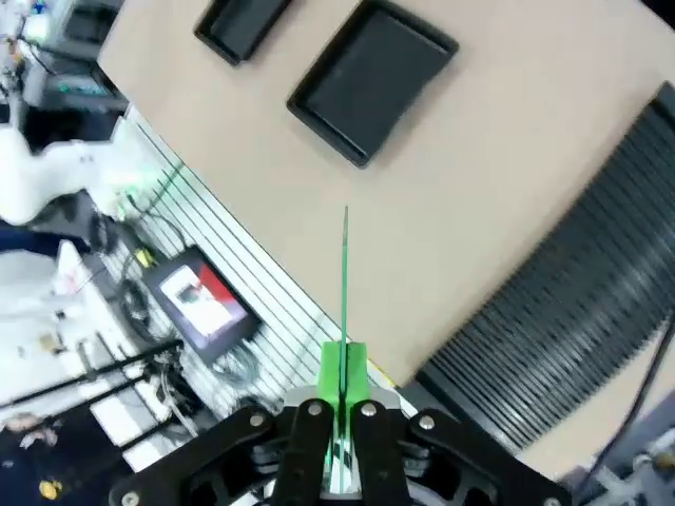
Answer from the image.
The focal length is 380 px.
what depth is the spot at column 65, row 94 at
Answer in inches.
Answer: Estimated at 56.2 in.
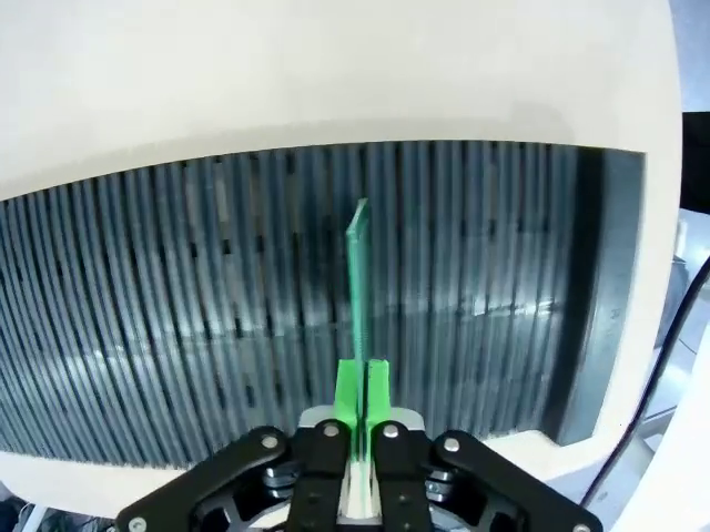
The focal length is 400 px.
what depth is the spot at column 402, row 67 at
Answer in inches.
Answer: Estimated at 7.0 in.
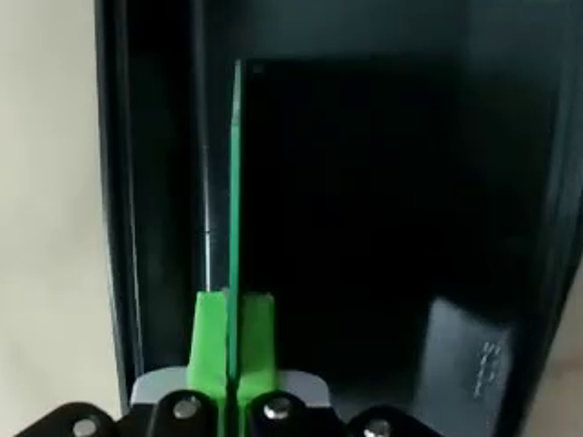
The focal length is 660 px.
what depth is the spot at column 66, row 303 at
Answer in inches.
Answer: Estimated at 11.7 in.
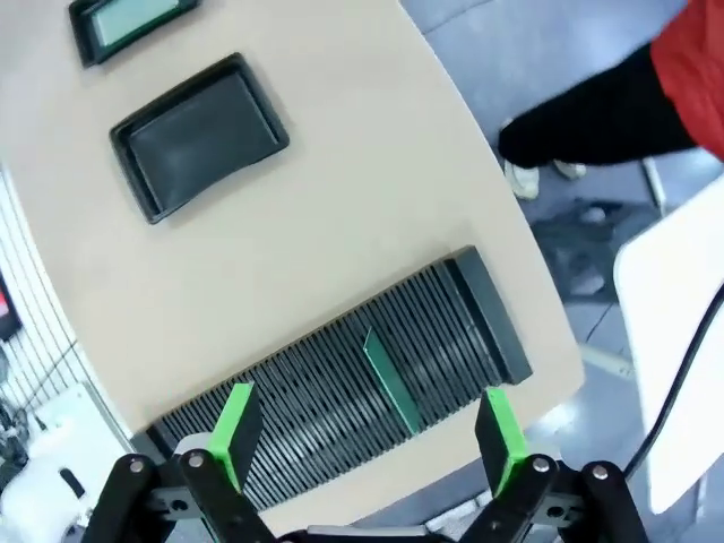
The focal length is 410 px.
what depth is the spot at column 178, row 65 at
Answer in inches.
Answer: Estimated at 17.0 in.
